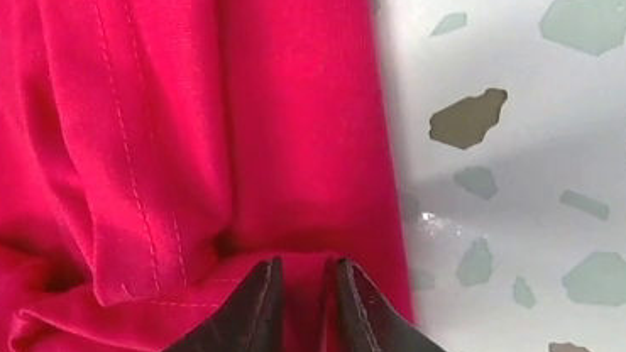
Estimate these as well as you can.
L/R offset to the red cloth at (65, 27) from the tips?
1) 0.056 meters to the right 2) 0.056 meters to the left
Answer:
2
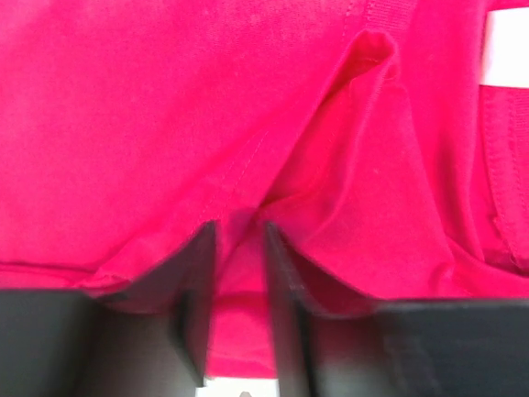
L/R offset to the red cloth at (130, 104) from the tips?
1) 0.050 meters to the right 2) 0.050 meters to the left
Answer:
2
